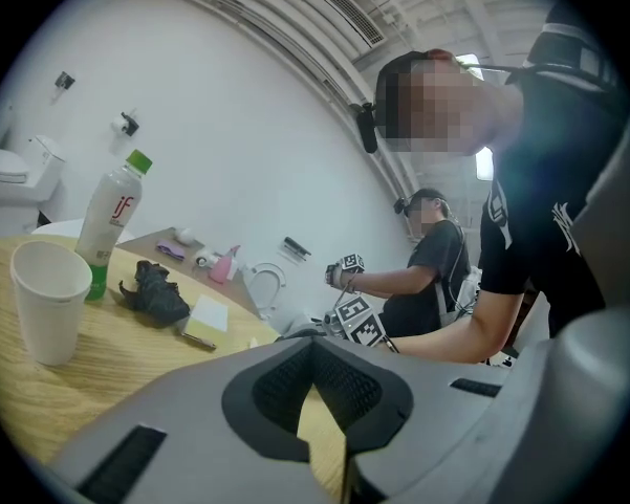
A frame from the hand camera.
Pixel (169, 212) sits 0.9 meters from the camera.
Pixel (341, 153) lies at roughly 1.6 meters from the camera.
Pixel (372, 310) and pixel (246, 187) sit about 1.3 meters from each other.
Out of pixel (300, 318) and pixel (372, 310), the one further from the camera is pixel (300, 318).
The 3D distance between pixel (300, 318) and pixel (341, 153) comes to 1.9 meters.
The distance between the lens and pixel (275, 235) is 1.4 meters.
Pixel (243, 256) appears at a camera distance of 1.3 meters.
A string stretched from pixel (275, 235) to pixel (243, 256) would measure 0.3 meters.
